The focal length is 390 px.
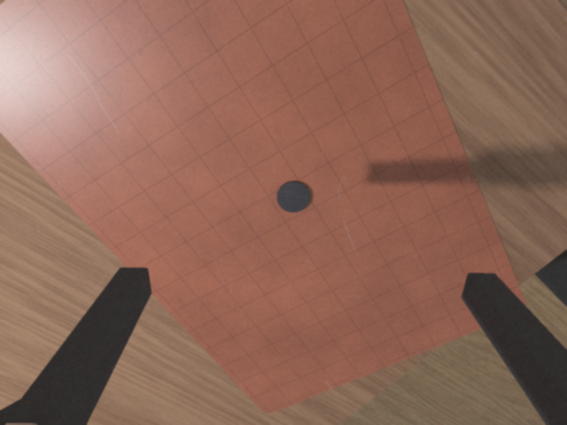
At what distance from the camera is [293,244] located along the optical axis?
0.236 meters

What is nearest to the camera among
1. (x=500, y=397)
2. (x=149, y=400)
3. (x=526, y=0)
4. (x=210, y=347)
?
(x=526, y=0)

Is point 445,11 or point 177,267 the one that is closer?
point 445,11

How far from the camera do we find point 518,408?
1299 mm

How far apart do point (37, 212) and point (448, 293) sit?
25.7cm

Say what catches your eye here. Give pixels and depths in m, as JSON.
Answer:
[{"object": "coin", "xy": [293, 197], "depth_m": 0.220}]

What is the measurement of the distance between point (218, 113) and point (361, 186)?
87 millimetres

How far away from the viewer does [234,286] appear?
0.821 ft

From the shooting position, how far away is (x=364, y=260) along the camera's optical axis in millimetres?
242

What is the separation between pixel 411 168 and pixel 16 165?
8.56 inches

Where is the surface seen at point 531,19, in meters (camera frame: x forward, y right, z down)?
(0.182, 0.116, -0.090)

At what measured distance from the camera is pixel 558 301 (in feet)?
3.602

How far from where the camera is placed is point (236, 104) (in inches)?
7.83

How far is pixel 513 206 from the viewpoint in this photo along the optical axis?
226 mm

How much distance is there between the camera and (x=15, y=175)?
217mm

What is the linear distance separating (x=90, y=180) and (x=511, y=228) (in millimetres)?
246

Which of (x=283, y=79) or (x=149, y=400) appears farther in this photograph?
(x=149, y=400)

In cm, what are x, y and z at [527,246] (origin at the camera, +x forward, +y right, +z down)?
(23.8, 14.9, 2.1)
